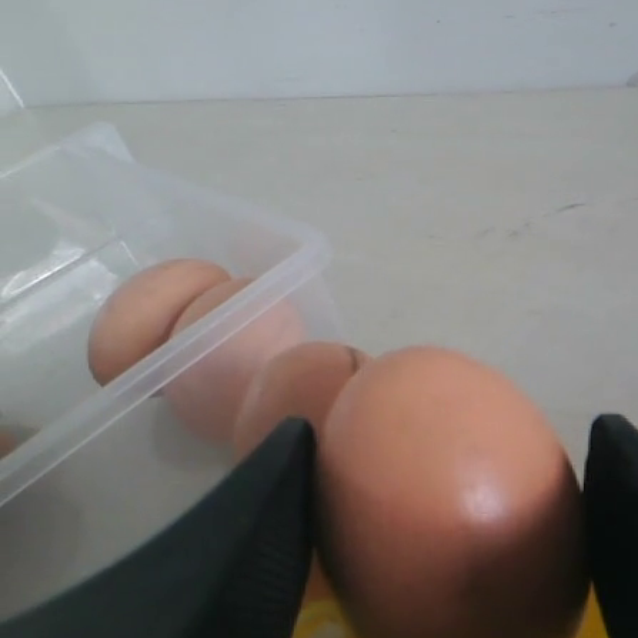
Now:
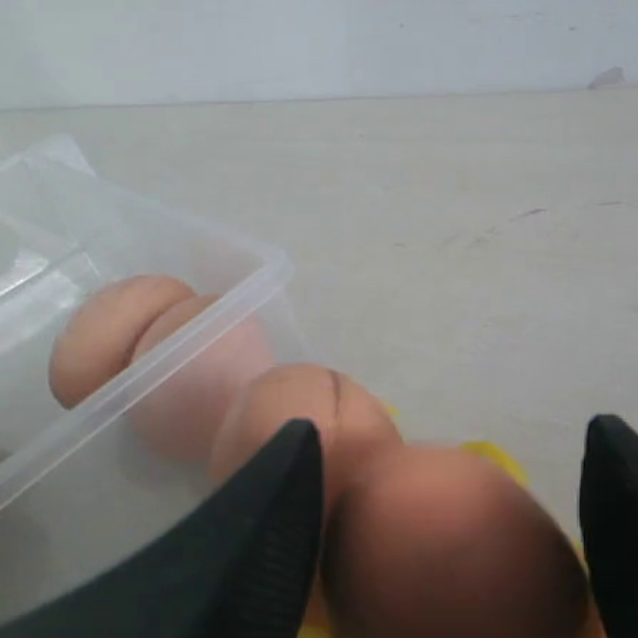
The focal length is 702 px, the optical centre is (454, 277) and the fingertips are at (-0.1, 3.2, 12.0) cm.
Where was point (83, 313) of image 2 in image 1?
[120, 294]
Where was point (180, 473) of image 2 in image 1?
[211, 454]
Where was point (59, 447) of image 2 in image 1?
[89, 425]
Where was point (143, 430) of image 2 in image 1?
[178, 406]
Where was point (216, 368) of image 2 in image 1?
[252, 349]
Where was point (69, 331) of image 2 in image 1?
[106, 311]
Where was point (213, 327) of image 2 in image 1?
[247, 309]
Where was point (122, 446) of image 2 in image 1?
[157, 421]
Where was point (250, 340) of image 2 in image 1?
[287, 323]
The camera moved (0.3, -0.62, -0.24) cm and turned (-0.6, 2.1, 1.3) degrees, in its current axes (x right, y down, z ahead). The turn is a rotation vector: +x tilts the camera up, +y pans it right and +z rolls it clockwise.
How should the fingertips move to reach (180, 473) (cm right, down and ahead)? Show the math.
In image 1: (211, 454)
Lens distortion: small
Corrected for the turn = (211, 454) rotated by (0.6, -2.1, -1.3) degrees = (187, 454)
Shift in y = 454 - 473 = -19 px
Pixels from centre = 454 - 277 = 177 px
Depth = (focal length · move down - pixels from centre · move ahead) / shift = (702 · (-0.62) - 177 · (-0.24)) / (-19) = (-435.24 - (-42.48)) / (-19) = -392.76 / (-19) = 20.7 cm
Right of the camera = (x - centre x) · depth / focal length = (180 - 454) · 20.7 / 702 = -8.1 cm
Down from the camera = (y - centre y) · depth / focal length = (473 - 277) · 20.7 / 702 = 5.8 cm
Offset = (right, down, depth) - fingertips = (-8.1, 5.8, 20.7) - (-0.1, 3.2, 12.0) = (-8.0, 2.6, 8.7) cm
Between the fingers? no
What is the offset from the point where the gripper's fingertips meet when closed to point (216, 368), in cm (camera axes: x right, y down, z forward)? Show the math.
In image 1: (252, 349)
Lens distortion: small
Corrected for the turn = (252, 349) rotated by (0.6, -2.1, -1.3) degrees = (226, 347)
Shift in y = 347 - 368 = -21 px
Pixels from centre = 347 - 277 = 70 px
Depth = (focal length · move down - pixels from centre · move ahead) / shift = (702 · (-0.62) - 70 · (-0.24)) / (-21) = (-435.24 - (-16.8)) / (-21) = -418.44 / (-21) = 19.9 cm
Right of the camera = (x - centre x) · depth / focal length = (216 - 454) · 19.9 / 702 = -6.7 cm
Down from the camera = (y - centre y) · depth / focal length = (368 - 277) · 19.9 / 702 = 2.6 cm
Offset = (right, down, depth) - fingertips = (-6.7, 2.6, 19.9) - (-0.1, 3.2, 12.0) = (-6.6, -0.6, 7.9) cm
Between the fingers? no
